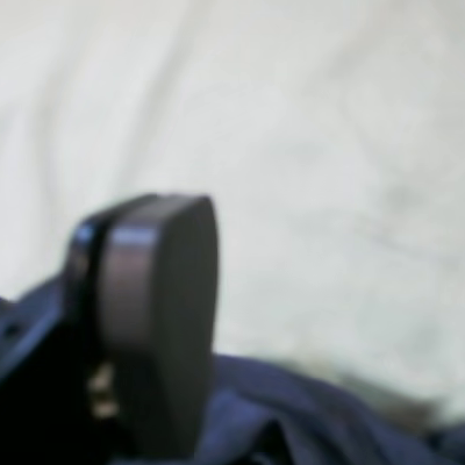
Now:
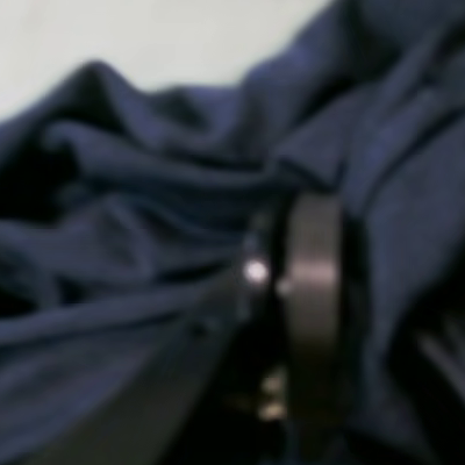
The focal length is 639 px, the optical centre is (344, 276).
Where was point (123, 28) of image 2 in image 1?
[258, 239]
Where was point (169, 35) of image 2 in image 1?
[298, 255]
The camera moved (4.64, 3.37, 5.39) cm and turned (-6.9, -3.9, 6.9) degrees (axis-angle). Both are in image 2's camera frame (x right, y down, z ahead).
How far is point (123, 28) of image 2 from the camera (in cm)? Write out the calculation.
Same point in image 1: (258, 239)
Lens distortion: small
Corrected for the turn = (258, 239) rotated by (6.9, 3.9, -6.9) degrees = (293, 170)
Shift in x = 293 - 123 = 170 px
Pixels from centre = 293 - 344 = -51 px
Depth = (focal length * move right - pixels from centre * move ahead) / shift = (639 * 4.64 - (-51) * 5.39) / 170 = (2964.96 - (-274.89)) / 170 = 3239.85 / 170 = 19.1 cm
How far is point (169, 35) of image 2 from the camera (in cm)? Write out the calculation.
Same point in image 1: (298, 255)
Lens distortion: small
Corrected for the turn = (298, 255) rotated by (6.9, 3.9, -6.9) degrees = (334, 181)
Shift in x = 334 - 169 = 165 px
Pixels from centre = 334 - 344 = -10 px
Depth = (focal length * move right - pixels from centre * move ahead) / shift = (639 * 4.64 - (-10) * 5.39) / 165 = (2964.96 - (-53.9)) / 165 = 3018.86 / 165 = 18.3 cm
